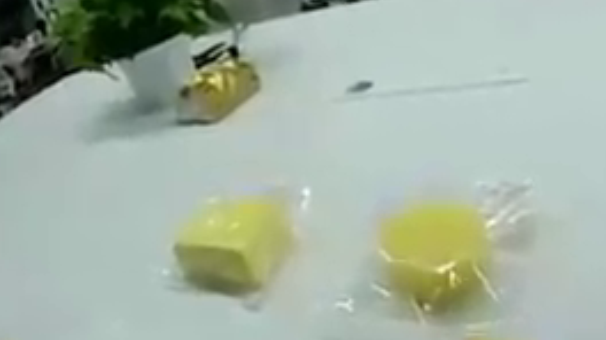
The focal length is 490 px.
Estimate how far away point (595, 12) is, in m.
0.619
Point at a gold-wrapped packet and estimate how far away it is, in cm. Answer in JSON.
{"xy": [223, 83], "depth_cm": 81.9}
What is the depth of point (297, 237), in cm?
44.4
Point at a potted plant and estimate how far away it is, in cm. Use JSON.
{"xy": [143, 19], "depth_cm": 90.6}
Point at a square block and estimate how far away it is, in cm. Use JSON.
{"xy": [235, 242], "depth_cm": 39.9}
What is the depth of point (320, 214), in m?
0.462
